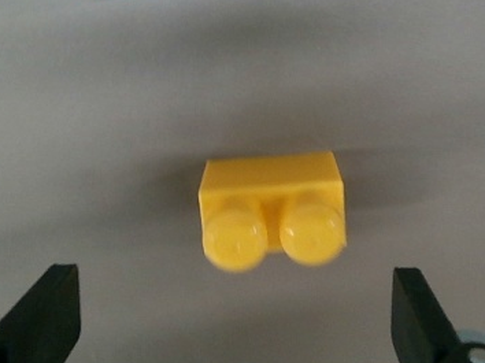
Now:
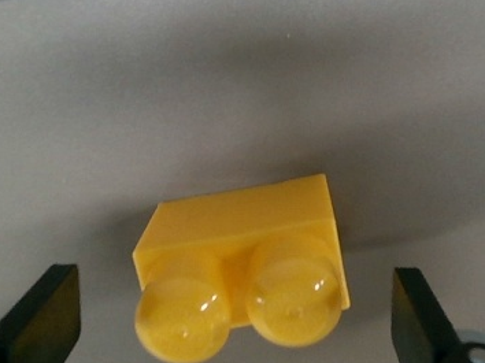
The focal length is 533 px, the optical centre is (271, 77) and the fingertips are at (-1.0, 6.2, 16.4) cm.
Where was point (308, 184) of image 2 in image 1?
[322, 158]
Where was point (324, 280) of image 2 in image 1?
[334, 222]
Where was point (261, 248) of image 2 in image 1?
[290, 197]
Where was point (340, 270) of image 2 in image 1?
[344, 219]
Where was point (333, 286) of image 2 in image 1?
[340, 228]
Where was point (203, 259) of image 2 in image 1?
[248, 201]
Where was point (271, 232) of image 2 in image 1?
[297, 187]
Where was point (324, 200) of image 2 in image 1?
[333, 170]
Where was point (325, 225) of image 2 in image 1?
[335, 186]
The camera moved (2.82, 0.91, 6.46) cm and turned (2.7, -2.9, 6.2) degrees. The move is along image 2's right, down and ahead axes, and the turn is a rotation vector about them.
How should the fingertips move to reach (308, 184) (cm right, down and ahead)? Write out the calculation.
In image 1: (322, 158)
Lens distortion: small
Without the rotation = (322, 158) rotated by (-2.7, 2.9, -6.2) degrees = (360, 177)
Shift in x = 360 − 308 = 52 px
Pixels from centre = 360 − 271 = 89 px
Depth = (focal length × move right − pixels from centre × move ahead) ÷ shift = (533 × 2.82 − 89 × 6.46) ÷ 52 = (1503.06 − 574.94) ÷ 52 = 928.12 ÷ 52 = 17.8 cm
Right of the camera = (x − centre x) × depth ÷ focal length = (308 − 271) × 17.8 ÷ 533 = 1.2 cm
Down from the camera = (y − centre y) × depth ÷ focal length = (184 − 77) × 17.8 ÷ 533 = 3.6 cm
From the fingertips = (right, down, depth) − fingertips = (1.2, 3.6, 17.8) − (-1.0, 6.2, 16.4) = (2.2, -2.6, 1.4) cm
Between the fingers? no
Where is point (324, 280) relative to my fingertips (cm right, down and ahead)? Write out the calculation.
In image 1: (334, 222)
Lens distortion: small
Without the rotation = (334, 222) rotated by (-2.7, 2.9, -6.2) degrees = (380, 241)
Shift in x = 380 − 324 = 56 px
Pixels from centre = 380 − 271 = 109 px
Depth = (focal length × move right − pixels from centre × move ahead) ÷ shift = (533 × 2.82 − 109 × 6.46) ÷ 56 = (1503.06 − 704.14) ÷ 56 = 798.92 ÷ 56 = 14.3 cm
Right of the camera = (x − centre x) × depth ÷ focal length = (324 − 271) × 14.3 ÷ 533 = 1.4 cm
Down from the camera = (y − centre y) × depth ÷ focal length = (280 − 77) × 14.3 ÷ 533 = 5.4 cm
From the fingertips = (right, down, depth) − fingertips = (1.4, 5.4, 14.3) − (-1.0, 6.2, 16.4) = (2.4, -0.8, -2.1) cm
Between the fingers? maybe
